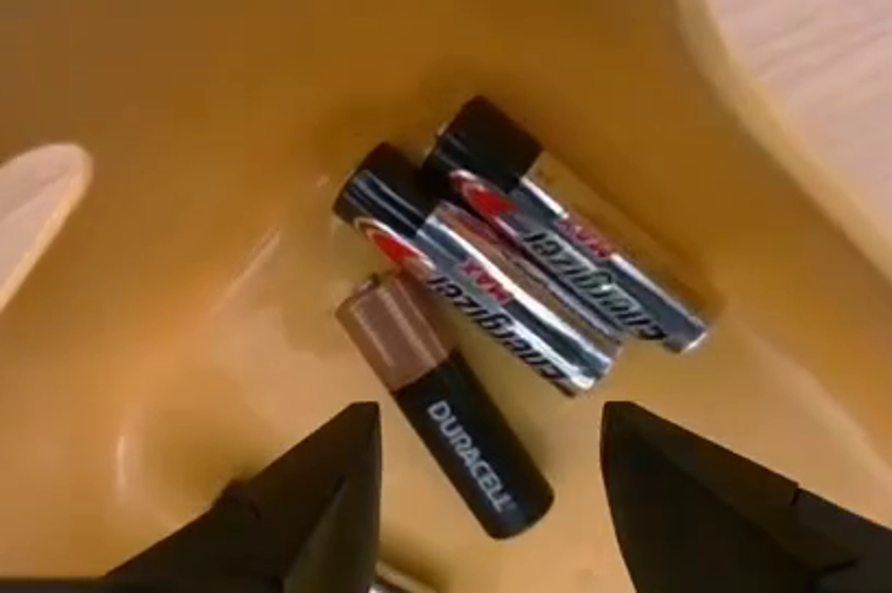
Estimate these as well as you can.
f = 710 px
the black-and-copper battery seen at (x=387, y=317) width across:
1.3 centimeters
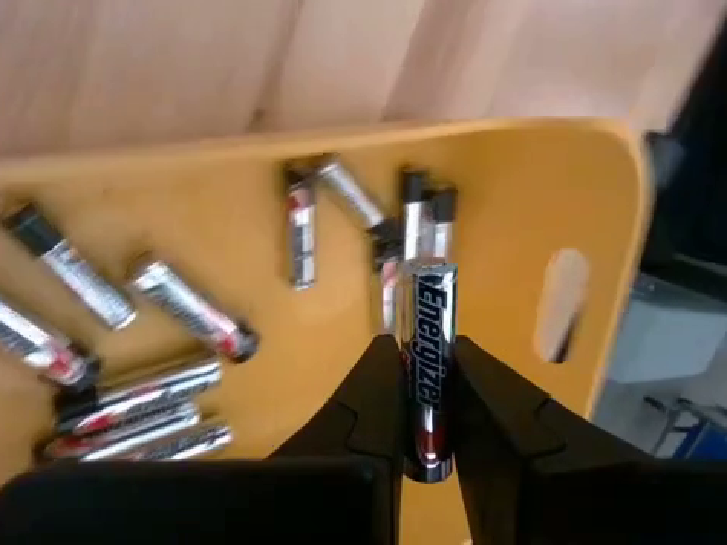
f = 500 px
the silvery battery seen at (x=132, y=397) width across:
1.4 centimeters
